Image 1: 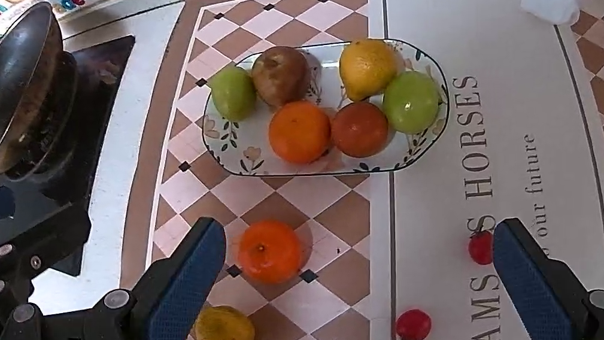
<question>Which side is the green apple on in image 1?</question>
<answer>Right.</answer>
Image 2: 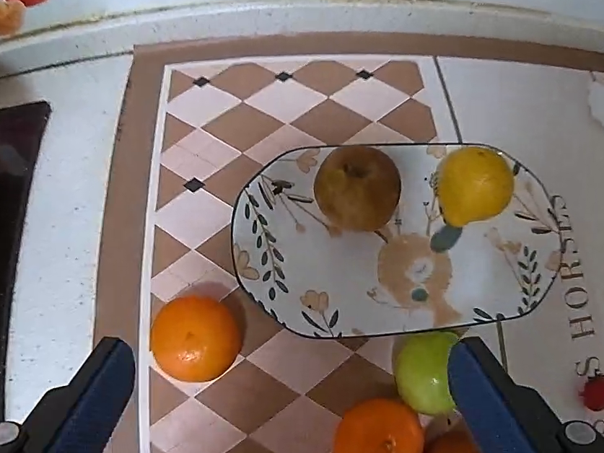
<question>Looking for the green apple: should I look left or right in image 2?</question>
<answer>Right.</answer>
